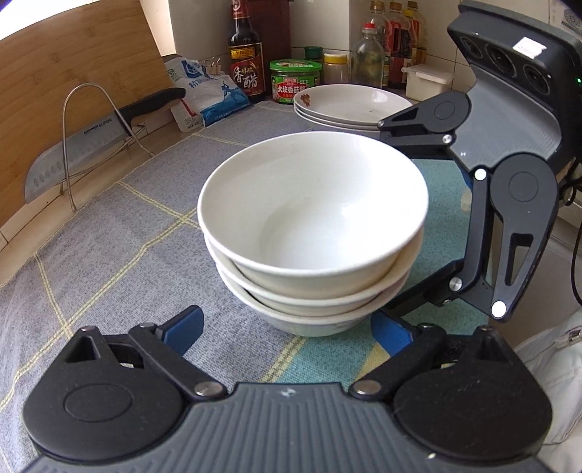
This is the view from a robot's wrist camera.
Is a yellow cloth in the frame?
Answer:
No
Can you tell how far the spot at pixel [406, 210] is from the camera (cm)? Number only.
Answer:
11.9
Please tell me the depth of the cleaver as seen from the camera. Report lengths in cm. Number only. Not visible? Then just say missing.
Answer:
26.7
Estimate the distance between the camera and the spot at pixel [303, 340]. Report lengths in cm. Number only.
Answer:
16.6
